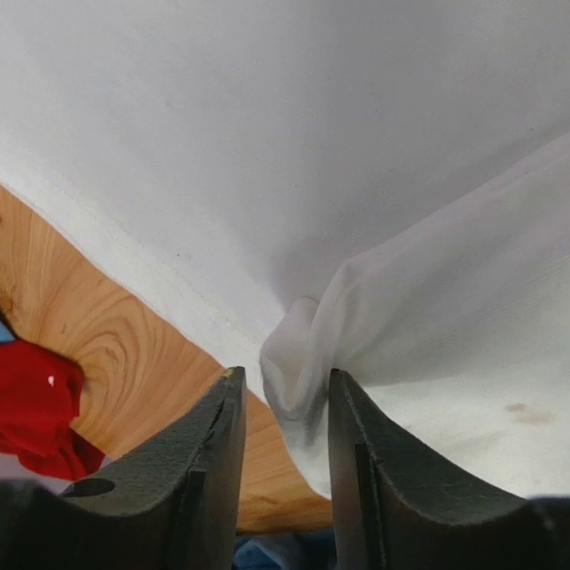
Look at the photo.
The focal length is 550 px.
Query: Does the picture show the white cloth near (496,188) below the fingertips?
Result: no
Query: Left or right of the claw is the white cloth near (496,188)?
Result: right
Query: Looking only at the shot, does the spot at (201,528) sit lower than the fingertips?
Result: yes
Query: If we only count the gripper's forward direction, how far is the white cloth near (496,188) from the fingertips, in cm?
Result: 1
